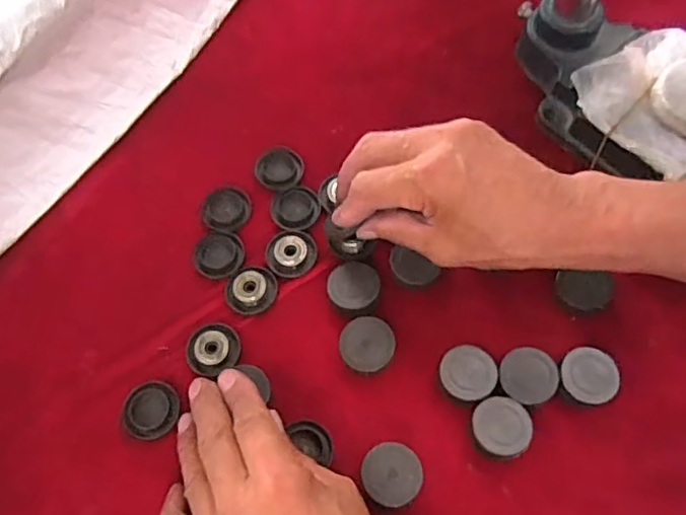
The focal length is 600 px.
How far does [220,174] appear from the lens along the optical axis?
427mm

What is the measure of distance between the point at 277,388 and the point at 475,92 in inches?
10.19

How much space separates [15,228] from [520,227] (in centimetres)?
31.8

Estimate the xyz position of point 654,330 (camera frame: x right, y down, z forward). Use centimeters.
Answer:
(18.4, 4.4, 35.6)

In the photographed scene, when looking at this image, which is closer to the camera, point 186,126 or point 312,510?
point 312,510

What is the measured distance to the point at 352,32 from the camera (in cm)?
47.0

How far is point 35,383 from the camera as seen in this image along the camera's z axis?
14.41 inches

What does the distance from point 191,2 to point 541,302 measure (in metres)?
0.348

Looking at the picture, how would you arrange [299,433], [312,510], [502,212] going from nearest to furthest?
[312,510] < [502,212] < [299,433]

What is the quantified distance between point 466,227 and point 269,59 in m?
0.233

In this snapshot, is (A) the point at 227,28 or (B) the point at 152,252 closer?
(B) the point at 152,252

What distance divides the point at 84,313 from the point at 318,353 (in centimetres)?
15.3

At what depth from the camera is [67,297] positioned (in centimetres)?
38.7

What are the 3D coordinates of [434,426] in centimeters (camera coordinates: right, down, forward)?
(5.3, 9.8, 34.7)

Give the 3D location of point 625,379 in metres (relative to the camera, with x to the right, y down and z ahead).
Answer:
(0.166, 0.072, 0.353)

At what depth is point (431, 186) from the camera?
30.4 centimetres

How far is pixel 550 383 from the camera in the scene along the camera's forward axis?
343mm

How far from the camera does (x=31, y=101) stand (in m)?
0.437

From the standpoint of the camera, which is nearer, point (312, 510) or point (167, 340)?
point (312, 510)

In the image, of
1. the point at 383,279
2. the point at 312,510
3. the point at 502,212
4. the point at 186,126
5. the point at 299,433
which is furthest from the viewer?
the point at 186,126

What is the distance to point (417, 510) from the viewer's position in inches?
12.80

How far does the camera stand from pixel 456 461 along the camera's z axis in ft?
1.111

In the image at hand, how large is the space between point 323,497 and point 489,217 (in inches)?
6.25
